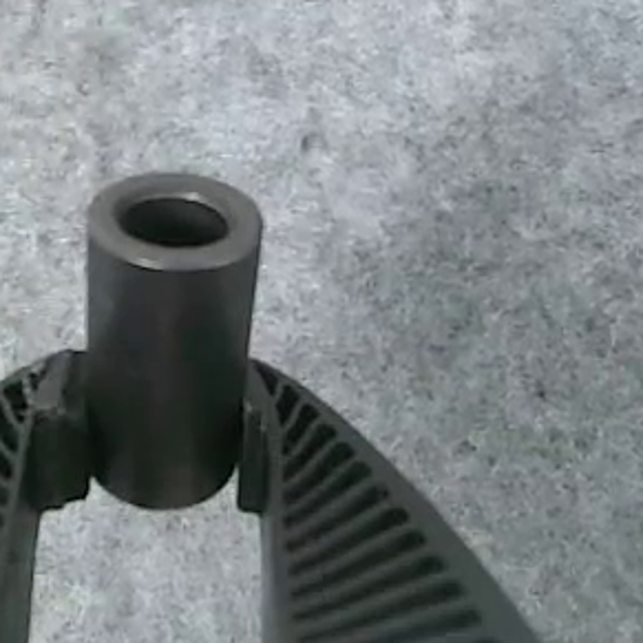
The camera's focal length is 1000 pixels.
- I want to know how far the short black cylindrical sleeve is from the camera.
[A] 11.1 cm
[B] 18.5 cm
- A
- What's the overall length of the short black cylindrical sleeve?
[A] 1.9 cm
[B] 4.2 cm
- B
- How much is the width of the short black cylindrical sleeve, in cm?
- 1.9 cm.
